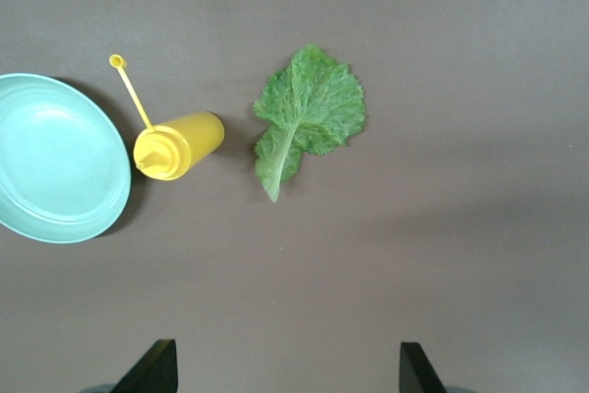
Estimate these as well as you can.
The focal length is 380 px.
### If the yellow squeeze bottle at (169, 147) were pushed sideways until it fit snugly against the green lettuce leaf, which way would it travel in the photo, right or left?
Right.

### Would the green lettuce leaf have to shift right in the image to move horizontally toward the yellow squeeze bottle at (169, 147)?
No.

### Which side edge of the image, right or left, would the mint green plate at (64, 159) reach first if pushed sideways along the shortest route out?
Left.

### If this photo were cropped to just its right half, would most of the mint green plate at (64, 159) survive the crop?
No.

